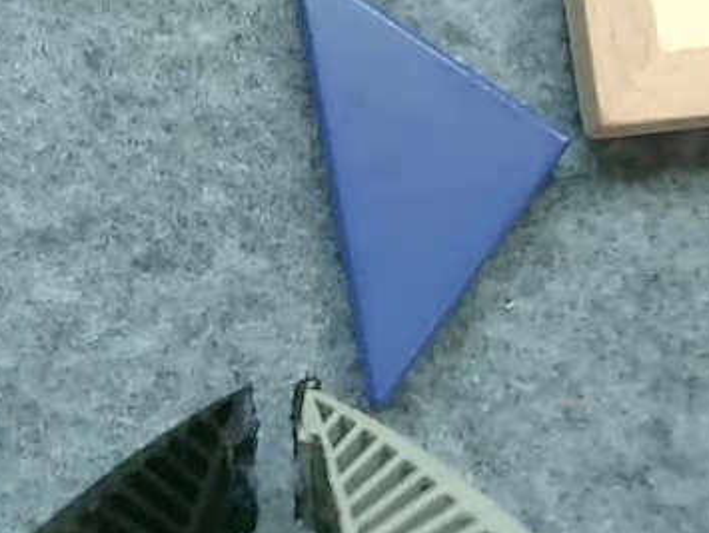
Pixel (634,374): less than 6 cm from camera?
No

how far away is the dark blue wooden triangle @ (414,164) from the camera in this shot
12.7 cm

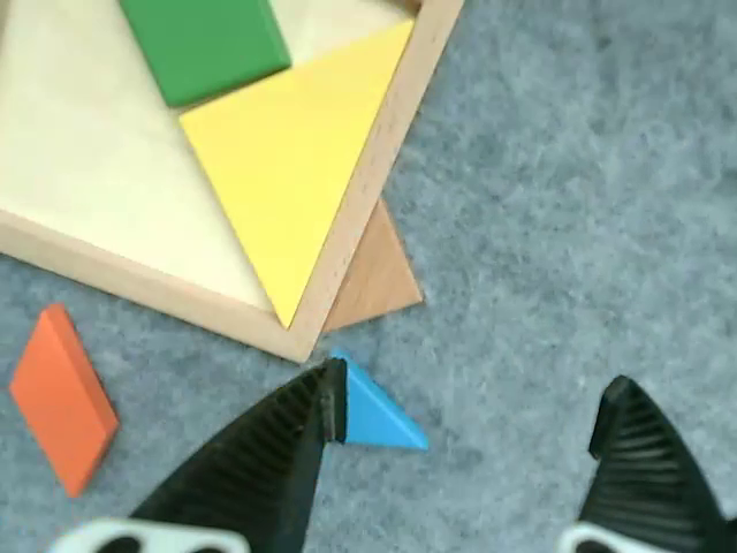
The small light-blue wooden triangle @ (374,418): less than 40 cm from camera?
Yes

how far away is pixel (101,191) from the camera in this shot
15.5 cm

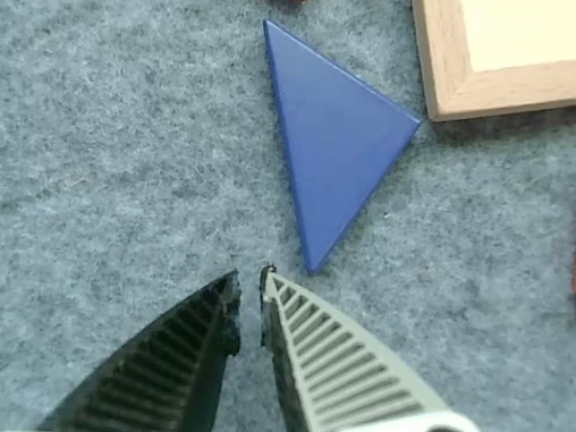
Pixel (396,401): less than 12 cm from camera?
Yes

how far away is the blue triangle @ (336,167) from the camera in this shot
12.6 cm

